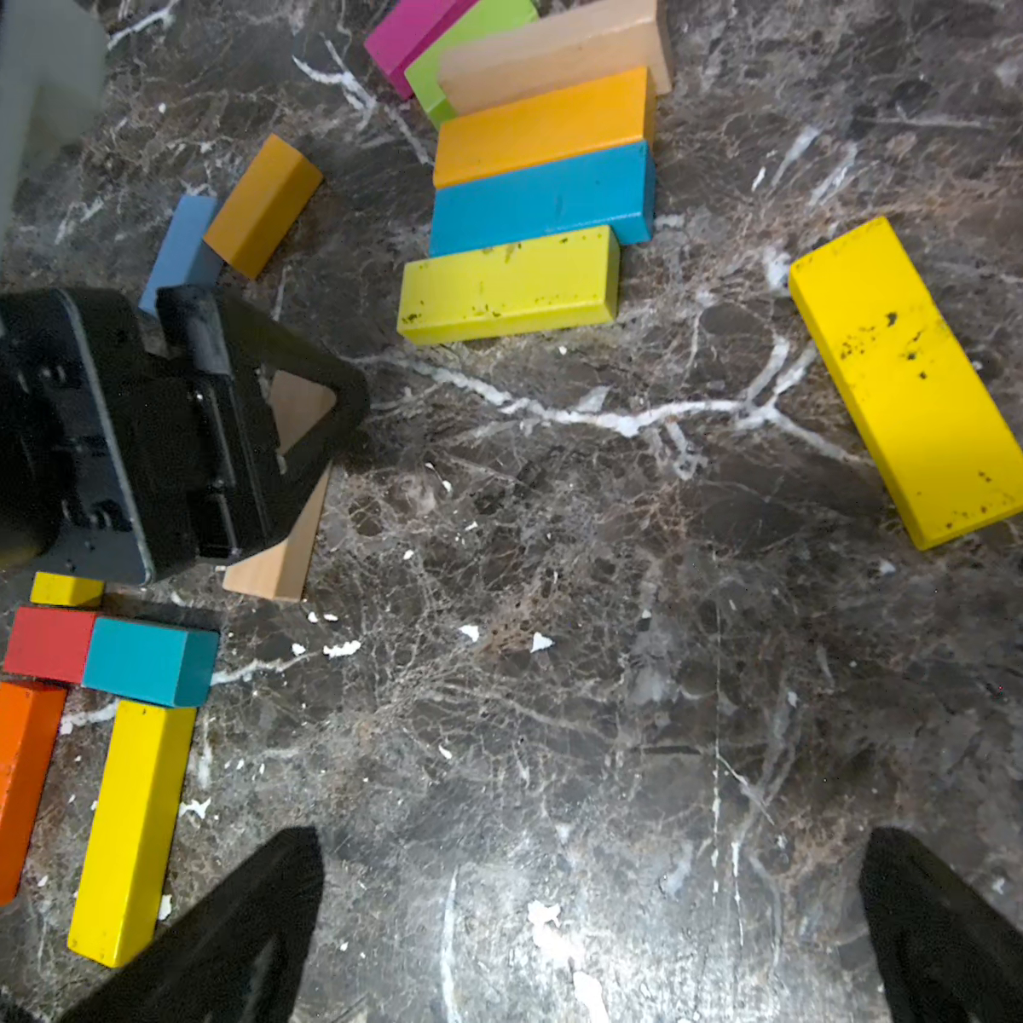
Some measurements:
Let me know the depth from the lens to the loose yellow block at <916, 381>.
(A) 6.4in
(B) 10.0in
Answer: A
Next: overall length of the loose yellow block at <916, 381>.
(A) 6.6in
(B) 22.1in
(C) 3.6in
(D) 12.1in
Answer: C
